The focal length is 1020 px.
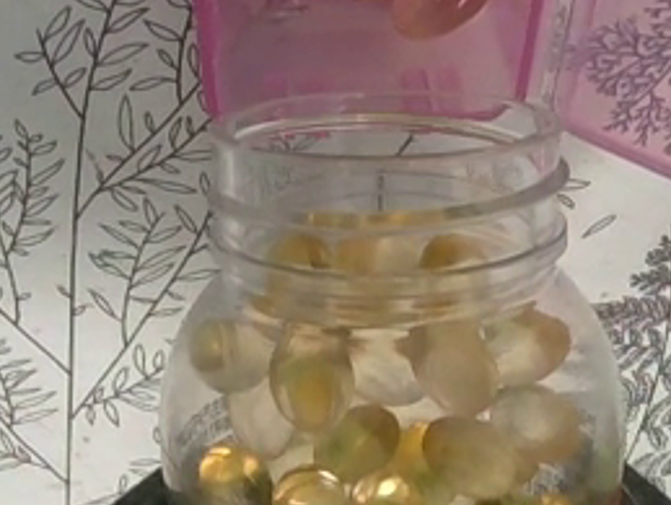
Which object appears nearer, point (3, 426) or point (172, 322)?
point (172, 322)

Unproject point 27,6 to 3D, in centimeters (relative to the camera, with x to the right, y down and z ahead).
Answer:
(-3.9, -3.1, 13.6)

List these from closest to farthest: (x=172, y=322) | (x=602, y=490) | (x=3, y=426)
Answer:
(x=602, y=490)
(x=172, y=322)
(x=3, y=426)

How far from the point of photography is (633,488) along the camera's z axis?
0.116m

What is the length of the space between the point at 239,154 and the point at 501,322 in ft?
0.095

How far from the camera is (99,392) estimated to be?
198mm

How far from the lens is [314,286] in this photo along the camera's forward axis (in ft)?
0.304

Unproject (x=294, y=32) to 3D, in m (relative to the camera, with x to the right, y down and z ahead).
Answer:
(-0.005, -0.025, 0.118)

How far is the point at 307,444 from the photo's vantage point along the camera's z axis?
0.307ft

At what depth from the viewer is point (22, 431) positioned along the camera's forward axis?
20.6 cm

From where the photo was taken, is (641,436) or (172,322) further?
(641,436)

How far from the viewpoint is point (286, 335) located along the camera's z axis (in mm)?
95

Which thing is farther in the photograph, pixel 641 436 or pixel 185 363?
pixel 641 436

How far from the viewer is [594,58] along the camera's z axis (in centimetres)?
14.6

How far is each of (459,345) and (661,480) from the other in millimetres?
166

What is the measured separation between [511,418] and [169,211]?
8.5cm

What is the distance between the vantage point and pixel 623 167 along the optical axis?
0.529 feet

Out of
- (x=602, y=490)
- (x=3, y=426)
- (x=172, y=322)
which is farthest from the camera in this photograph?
(x=3, y=426)

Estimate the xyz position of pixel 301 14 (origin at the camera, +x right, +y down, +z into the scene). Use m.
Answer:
(-0.004, -0.026, 0.117)

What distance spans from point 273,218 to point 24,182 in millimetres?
76

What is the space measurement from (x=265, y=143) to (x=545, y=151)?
27mm

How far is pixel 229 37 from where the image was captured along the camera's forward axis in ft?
0.382
